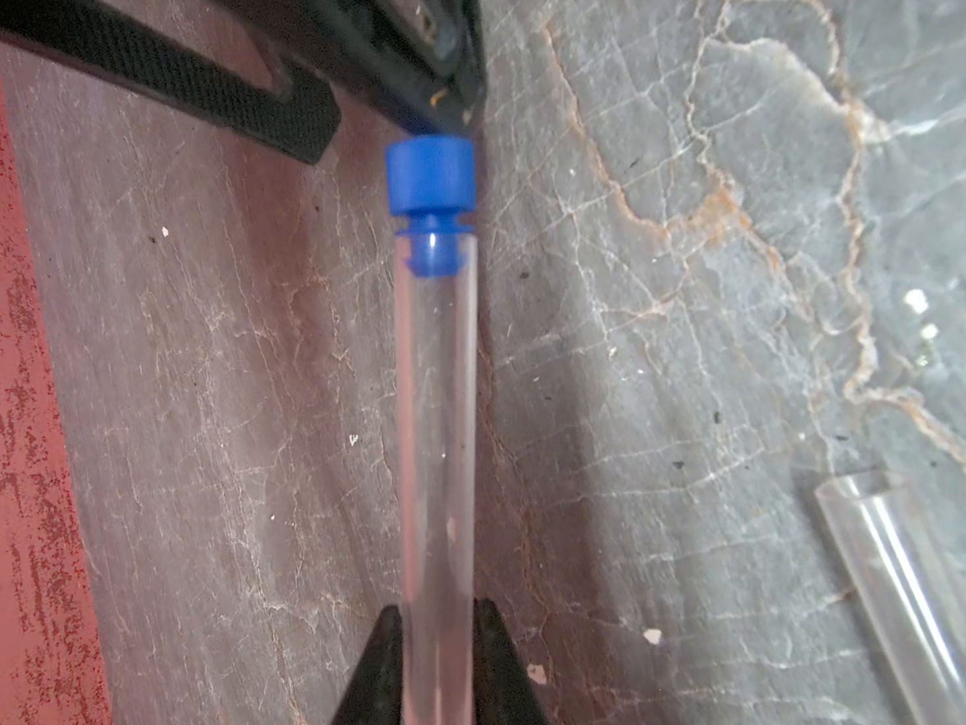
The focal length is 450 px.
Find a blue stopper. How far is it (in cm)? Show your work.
Position in the image: (427, 162)
Endpoints: (390, 208), (476, 203)
Size in pixels = sqrt((476 - 390)^2 + (208 - 203)^2) = 86 px
Physical size: about 1.5 cm
Distance from the camera = focal length * physical size / size in pixels = 450 * 1.5 / 86 = 7.8 cm
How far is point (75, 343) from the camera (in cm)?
38.5
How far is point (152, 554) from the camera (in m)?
0.339
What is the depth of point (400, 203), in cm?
7.7
